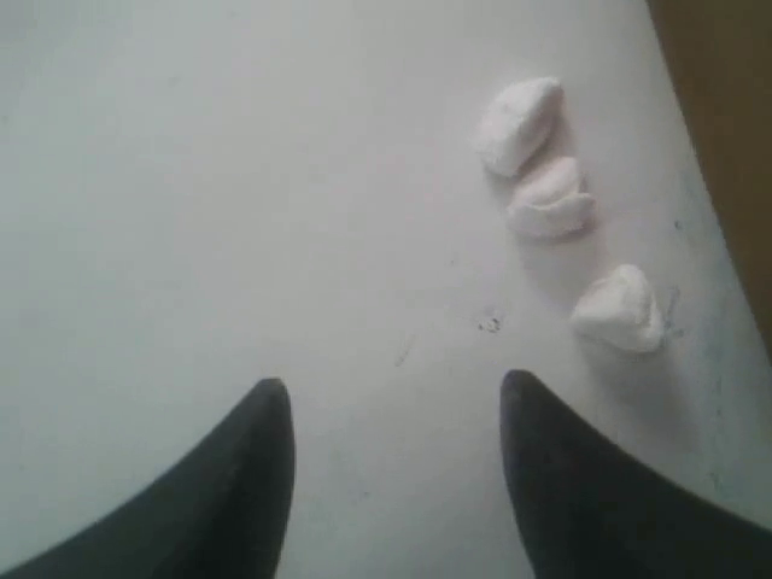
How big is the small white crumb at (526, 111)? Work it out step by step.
Actual size ≈ 2.9 cm
Endpoints: (482, 161), (556, 79)
Apparent size = √((556 − 482)² + (161 − 79)²) = 110 px
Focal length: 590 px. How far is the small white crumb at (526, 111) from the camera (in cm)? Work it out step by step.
Depth = focal length × actual size / apparent size = 590 × 2.9 / 110 = 15.6 cm
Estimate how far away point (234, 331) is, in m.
0.160
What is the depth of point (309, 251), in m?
0.161
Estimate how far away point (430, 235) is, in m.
0.162
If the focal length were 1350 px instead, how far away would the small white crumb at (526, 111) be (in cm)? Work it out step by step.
Depth = focal length × actual size / apparent size = 1350 × 2.9 / 110 = 35.6 cm
